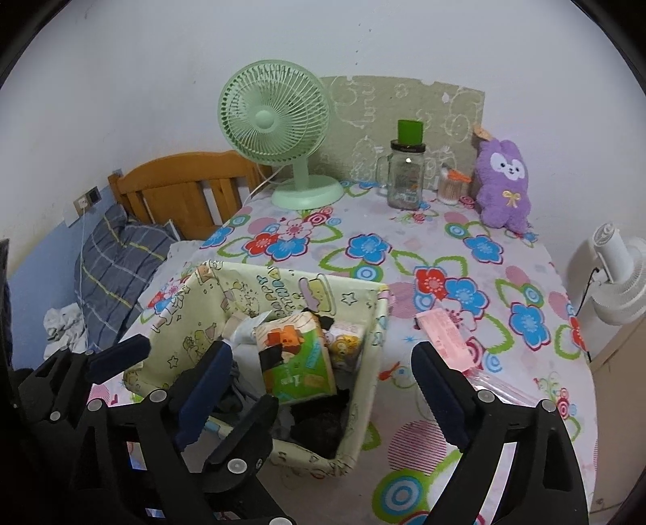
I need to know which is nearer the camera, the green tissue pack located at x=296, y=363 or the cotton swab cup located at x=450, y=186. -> the green tissue pack
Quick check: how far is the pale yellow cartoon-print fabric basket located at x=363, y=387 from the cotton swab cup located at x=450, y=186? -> 49.6 cm
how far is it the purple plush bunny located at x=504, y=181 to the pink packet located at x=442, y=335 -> 37.4 cm
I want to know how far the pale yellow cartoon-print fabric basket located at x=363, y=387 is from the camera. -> 14.2 cm
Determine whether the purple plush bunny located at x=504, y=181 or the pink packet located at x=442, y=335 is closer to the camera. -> the pink packet
